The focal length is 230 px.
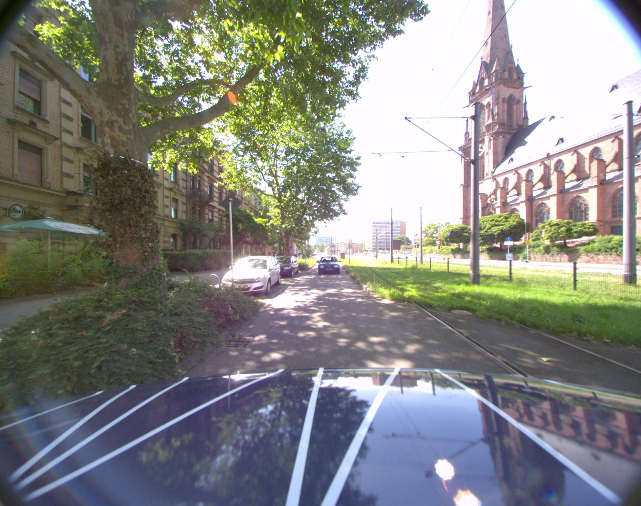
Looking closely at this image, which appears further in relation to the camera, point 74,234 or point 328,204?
point 328,204

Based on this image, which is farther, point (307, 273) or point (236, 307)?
point (307, 273)

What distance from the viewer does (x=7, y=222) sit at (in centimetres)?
1099

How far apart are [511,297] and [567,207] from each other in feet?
163

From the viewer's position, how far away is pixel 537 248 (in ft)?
104

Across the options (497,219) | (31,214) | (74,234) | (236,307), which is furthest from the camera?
(497,219)

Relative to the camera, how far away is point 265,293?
8437 mm

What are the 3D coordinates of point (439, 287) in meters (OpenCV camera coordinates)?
(5.07, 1.36, 9.71)

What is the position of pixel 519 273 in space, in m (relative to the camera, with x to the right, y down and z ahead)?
(14.77, 1.33, 16.85)

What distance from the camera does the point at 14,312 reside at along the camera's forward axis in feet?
20.4

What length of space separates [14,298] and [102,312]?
23.8 feet

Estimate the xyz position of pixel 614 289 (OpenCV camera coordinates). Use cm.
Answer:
(1064, 124, 817)

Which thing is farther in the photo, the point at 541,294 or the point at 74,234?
the point at 74,234

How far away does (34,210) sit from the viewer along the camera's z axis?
39.2 feet

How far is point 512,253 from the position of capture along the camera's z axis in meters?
35.8

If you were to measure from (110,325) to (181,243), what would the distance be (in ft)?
82.2

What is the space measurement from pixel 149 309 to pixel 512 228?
45.7 m

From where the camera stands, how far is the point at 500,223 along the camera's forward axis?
3725 centimetres

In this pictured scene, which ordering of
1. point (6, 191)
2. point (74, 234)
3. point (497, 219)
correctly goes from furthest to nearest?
point (497, 219), point (6, 191), point (74, 234)

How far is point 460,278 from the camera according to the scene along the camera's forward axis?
12.9m

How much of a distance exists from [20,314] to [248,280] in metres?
5.92

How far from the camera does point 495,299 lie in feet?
22.8

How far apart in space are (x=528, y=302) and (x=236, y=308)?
8355 millimetres
